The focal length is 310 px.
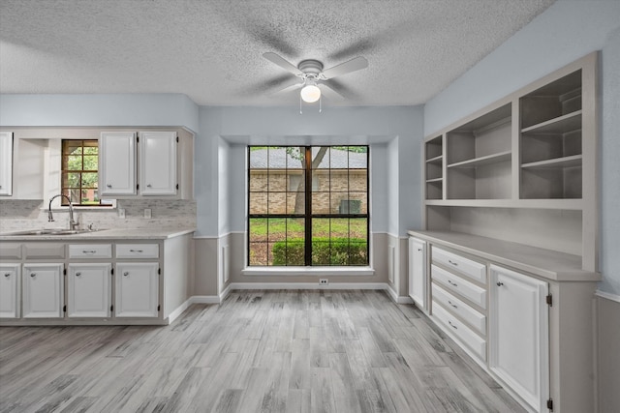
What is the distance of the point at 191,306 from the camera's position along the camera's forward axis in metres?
3.92

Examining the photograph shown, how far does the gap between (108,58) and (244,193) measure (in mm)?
2366

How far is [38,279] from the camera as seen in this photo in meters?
3.17

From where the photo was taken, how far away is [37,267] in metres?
3.17

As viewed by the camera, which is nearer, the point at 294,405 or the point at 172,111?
the point at 294,405

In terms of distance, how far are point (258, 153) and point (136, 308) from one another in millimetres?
2619

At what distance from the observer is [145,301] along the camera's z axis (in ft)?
10.6

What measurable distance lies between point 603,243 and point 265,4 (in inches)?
91.7

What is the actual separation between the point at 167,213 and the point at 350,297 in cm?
264

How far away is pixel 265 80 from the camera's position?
10.5 ft

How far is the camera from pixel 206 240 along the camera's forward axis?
402 centimetres

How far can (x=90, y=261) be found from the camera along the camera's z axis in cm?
321

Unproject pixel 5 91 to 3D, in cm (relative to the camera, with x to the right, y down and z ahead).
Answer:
(-341, -129, 351)

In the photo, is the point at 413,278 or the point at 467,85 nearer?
the point at 467,85

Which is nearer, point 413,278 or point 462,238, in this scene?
point 462,238

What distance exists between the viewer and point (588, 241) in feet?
5.49

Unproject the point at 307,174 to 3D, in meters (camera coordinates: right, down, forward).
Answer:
(-0.04, -0.48, 4.76)

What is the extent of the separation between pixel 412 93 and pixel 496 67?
1125 millimetres

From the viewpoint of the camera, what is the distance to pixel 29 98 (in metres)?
3.60

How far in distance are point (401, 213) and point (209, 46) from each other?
2.85 metres

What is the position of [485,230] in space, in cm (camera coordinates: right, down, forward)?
(178, 25, 319)

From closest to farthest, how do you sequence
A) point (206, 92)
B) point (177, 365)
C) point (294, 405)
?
point (294, 405)
point (177, 365)
point (206, 92)

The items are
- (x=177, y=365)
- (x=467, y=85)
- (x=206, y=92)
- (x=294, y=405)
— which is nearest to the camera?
(x=294, y=405)
